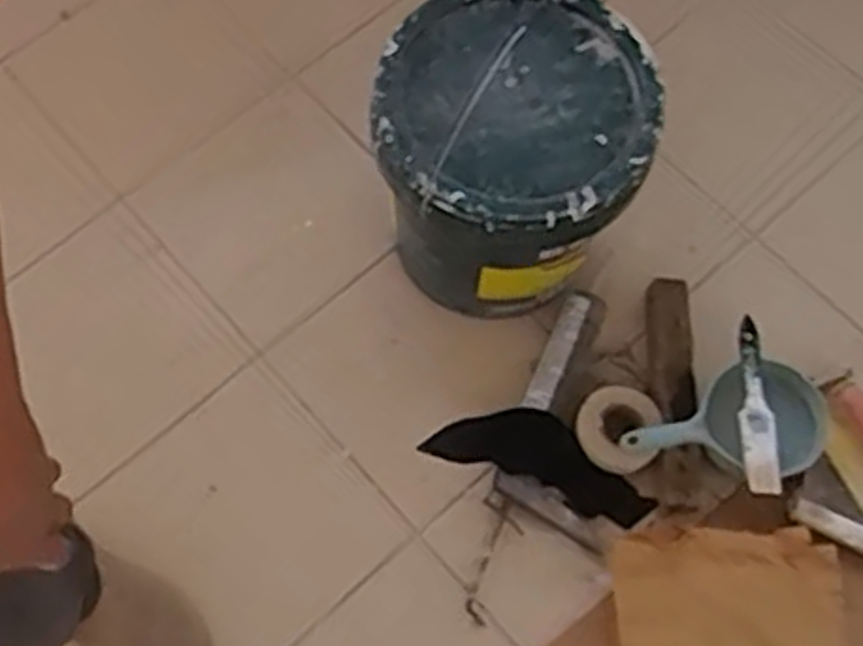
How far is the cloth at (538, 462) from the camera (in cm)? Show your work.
Edges: (442, 427), (653, 512)
Physical size across the line of sight ~ 27.9 cm
Size in pixels = sqrt((653 - 442)**2 + (512 - 427)**2) = 227 px
Focal length ~ 1100 px
Depth = focal length * physical size / size in pixels = 1100 * 27.9 / 227 = 135.2 cm
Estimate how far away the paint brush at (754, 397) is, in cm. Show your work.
Edges: (747, 316), (765, 497)
Physical size across the line of sight ~ 21.2 cm
Size in pixels = sqrt((765 - 747)**2 + (497 - 316)**2) = 182 px
Depth = focal length * physical size / size in pixels = 1100 * 21.2 / 182 = 128.1 cm
